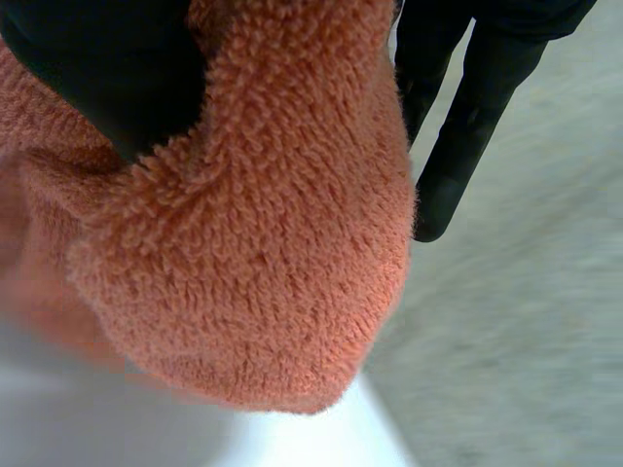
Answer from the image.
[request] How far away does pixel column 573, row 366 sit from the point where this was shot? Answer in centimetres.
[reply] around 48.3 cm
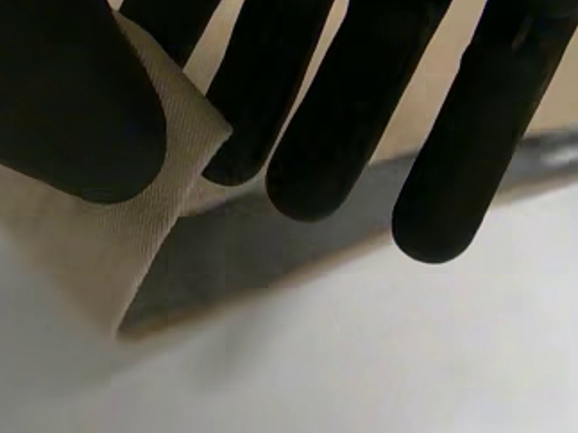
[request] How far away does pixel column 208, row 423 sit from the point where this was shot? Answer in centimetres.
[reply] around 19.6 cm
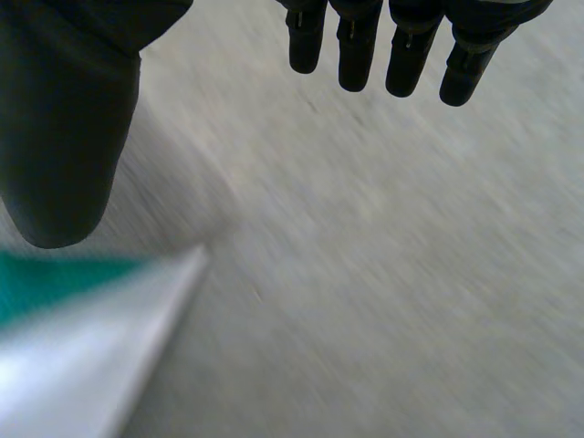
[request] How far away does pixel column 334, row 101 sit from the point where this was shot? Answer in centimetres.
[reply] around 55.2 cm
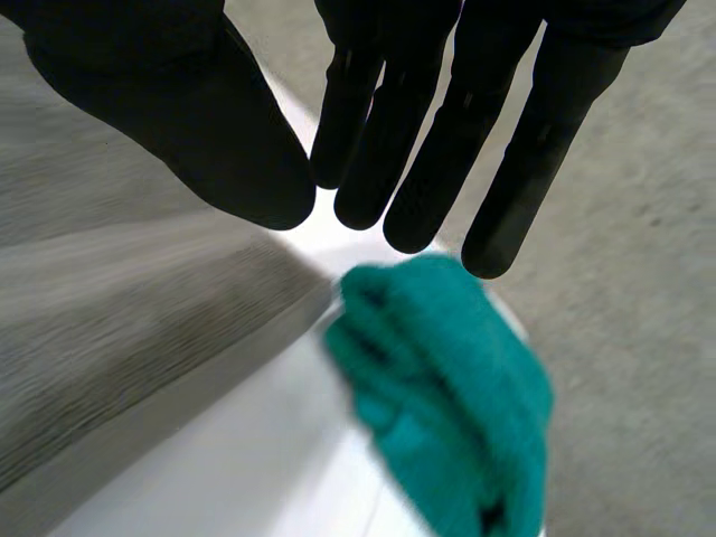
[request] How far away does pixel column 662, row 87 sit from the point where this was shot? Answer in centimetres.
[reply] around 49.1 cm
